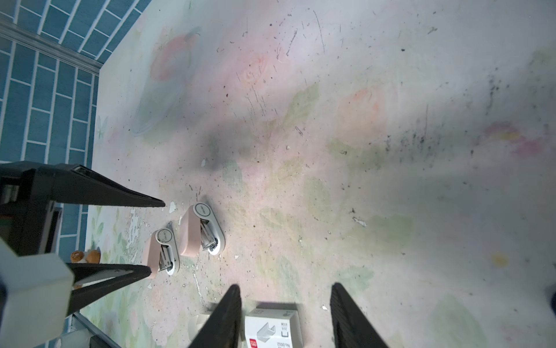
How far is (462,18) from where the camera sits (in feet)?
0.451

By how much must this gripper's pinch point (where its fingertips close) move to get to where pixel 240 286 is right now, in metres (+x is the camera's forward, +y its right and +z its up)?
(0.135, -0.049, -0.064)

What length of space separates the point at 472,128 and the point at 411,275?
103 mm

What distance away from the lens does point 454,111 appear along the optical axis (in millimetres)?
136

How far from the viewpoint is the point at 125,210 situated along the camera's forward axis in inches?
16.94

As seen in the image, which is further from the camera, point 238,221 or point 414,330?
point 238,221

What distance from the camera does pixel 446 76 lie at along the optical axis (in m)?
0.140

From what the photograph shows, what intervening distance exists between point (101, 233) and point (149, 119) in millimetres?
330

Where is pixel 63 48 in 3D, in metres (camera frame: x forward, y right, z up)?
(0.612, -0.683, 0.390)

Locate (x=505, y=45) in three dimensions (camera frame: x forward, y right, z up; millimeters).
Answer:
(125, 141, 82)

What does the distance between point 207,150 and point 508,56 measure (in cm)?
30.2

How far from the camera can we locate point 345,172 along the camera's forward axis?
0.569 feet

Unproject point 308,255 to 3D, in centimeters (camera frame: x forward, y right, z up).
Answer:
(18.5, 2.4, -6.5)

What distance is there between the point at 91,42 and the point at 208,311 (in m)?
0.824

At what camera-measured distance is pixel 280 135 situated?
215 millimetres

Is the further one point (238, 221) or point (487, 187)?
point (238, 221)

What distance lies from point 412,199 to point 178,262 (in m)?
0.315

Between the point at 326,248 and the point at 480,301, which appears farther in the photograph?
the point at 326,248

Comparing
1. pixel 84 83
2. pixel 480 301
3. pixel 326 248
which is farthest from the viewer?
pixel 84 83

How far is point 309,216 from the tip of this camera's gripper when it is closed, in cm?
9.9

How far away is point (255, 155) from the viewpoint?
0.233 m

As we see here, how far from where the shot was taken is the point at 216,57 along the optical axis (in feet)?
0.966

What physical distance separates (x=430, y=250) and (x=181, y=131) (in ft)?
1.172

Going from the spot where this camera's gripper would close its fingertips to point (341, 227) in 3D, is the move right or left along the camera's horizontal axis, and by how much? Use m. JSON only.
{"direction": "right", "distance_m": 0.052}

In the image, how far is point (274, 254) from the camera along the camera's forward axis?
0.676ft

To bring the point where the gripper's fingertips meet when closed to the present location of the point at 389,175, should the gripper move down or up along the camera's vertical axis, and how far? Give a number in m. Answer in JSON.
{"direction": "up", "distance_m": 0.055}

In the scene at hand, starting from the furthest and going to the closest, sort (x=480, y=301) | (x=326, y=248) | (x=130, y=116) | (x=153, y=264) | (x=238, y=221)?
(x=130, y=116), (x=153, y=264), (x=238, y=221), (x=326, y=248), (x=480, y=301)
